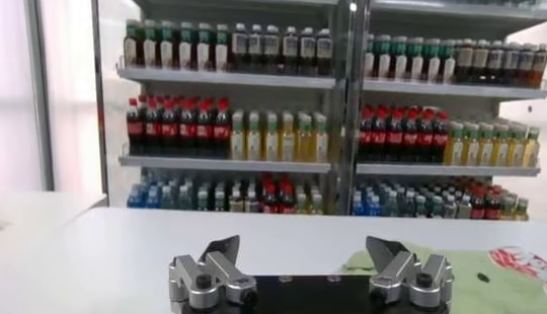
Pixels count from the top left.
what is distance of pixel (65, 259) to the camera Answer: 0.46 m
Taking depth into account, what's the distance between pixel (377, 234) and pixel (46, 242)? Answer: 0.53 m
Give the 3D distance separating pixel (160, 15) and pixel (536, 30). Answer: 1.85 m
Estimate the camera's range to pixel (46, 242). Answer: 0.51 m
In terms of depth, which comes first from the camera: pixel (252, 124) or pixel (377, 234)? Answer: pixel (377, 234)
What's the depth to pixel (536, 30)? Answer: 1.61 m
